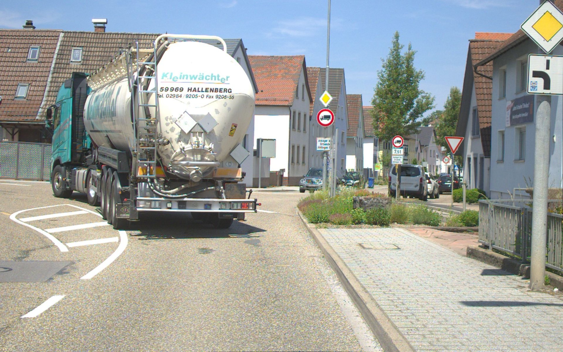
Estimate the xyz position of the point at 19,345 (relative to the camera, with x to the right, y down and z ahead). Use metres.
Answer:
(-2.16, 1.42, 8.33)

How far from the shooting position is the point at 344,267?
13308mm

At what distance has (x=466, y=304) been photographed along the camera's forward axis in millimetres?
9820

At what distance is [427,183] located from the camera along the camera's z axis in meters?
53.3

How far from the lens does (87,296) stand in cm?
1128

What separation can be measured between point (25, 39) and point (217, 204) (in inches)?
1639

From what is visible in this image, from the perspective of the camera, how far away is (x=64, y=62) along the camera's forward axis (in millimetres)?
56114

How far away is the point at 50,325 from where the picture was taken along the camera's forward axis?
921 centimetres

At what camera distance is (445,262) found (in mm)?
14129

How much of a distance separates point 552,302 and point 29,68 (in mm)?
49203

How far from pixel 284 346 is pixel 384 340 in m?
0.83

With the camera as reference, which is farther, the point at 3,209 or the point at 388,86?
the point at 388,86

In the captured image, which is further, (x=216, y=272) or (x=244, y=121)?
(x=244, y=121)

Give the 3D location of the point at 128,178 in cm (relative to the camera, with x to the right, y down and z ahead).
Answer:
(-282, 11, 1880)

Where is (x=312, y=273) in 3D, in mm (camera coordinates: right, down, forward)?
(441, 1355, 13585)

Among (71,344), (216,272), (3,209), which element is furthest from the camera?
(3,209)

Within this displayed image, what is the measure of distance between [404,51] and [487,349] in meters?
44.4

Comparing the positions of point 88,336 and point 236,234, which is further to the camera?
point 236,234

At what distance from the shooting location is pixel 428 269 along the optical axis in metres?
13.1

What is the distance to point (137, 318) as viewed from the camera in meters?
9.75

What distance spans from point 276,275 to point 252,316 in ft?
11.5

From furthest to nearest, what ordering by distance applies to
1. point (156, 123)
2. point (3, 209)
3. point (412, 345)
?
1. point (3, 209)
2. point (156, 123)
3. point (412, 345)

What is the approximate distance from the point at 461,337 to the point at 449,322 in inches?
28.2
